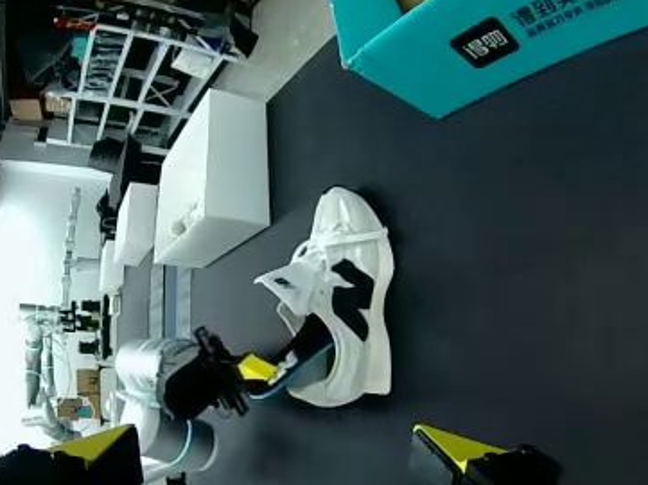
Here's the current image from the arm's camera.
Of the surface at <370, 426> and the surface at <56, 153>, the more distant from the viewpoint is the surface at <56, 153>.
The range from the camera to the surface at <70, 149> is 4.2 m.
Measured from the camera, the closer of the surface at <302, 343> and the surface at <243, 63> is the surface at <302, 343>.
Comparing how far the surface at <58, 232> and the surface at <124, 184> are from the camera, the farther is the surface at <58, 232>.
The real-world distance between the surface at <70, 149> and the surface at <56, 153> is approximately 0.2 m.
